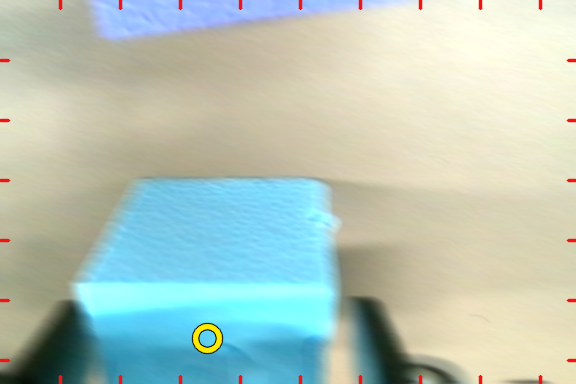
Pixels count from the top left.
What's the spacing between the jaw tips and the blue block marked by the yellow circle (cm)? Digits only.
4.7
